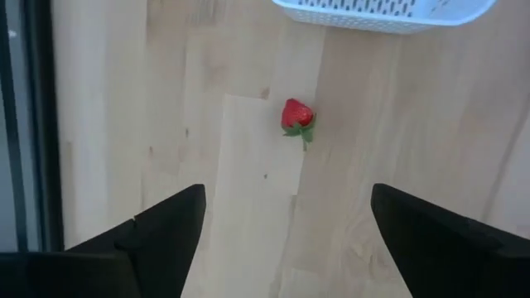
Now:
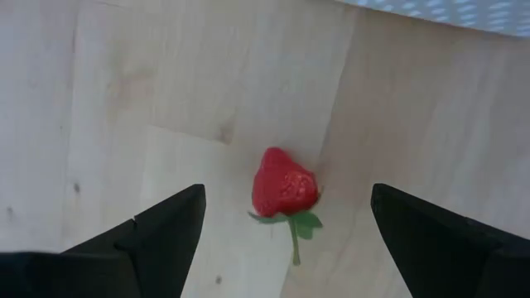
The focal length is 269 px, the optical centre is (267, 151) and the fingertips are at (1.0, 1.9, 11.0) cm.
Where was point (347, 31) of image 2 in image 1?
[322, 38]
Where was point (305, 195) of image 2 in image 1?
[307, 116]
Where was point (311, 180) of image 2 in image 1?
[309, 110]
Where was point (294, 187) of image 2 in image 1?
[301, 113]
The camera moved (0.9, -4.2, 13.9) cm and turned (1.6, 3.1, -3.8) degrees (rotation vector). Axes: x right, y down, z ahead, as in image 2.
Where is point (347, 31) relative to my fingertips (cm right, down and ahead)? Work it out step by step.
Same point in image 1: (322, 38)
Lens distortion: small
Without the rotation = (322, 38) rotated by (-1.6, -3.1, 3.8) degrees = (313, 51)
Parallax in x = 313 − 347 = -34 px
Pixels from centre = 313 − 267 = 46 px
Depth = (focal length × move right − pixels from centre × move ahead) ÷ parallax = (269 × 0.9 − 46 × 13.9) ÷ (-34) = (242.1 − 639.4) ÷ (-34) = -397.3 ÷ (-34) = 11.7 cm
Right of the camera = (x − centre x) × depth ÷ focal length = (347 − 267) × 11.7 ÷ 269 = 3.5 cm
Down from the camera = (y − centre y) × depth ÷ focal length = (31 − 151) × 11.7 ÷ 269 = -5.2 cm
Offset = (right, down, depth) − fingertips = (3.5, -5.2, 11.7) − (1.0, 1.9, 11.0) = (2.5, -7.1, 0.7) cm
Between the fingers? no
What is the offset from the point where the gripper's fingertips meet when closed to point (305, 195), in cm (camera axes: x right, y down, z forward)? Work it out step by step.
Same point in image 1: (307, 116)
Lens distortion: small
Without the rotation = (307, 116) rotated by (-1.6, -3.1, 3.8) degrees = (294, 126)
Parallax in y = 126 − 195 = -69 px
Pixels from centre = 126 − 151 = -25 px
Depth = (focal length × move down − pixels from centre × move ahead) ÷ parallax = (269 × (-4.2) − (-25) × 13.9) ÷ (-69) = (-1129.8 − (-347.5)) ÷ (-69) = -782.3 ÷ (-69) = 11.3 cm
Right of the camera = (x − centre x) × depth ÷ focal length = (305 − 267) × 11.3 ÷ 269 = 1.6 cm
Down from the camera = (y − centre y) × depth ÷ focal length = (195 − 151) × 11.3 ÷ 269 = 1.8 cm
Offset = (right, down, depth) − fingertips = (1.6, 1.8, 11.3) − (1.0, 1.9, 11.0) = (0.6, -0.1, 0.3) cm
Between the fingers? yes
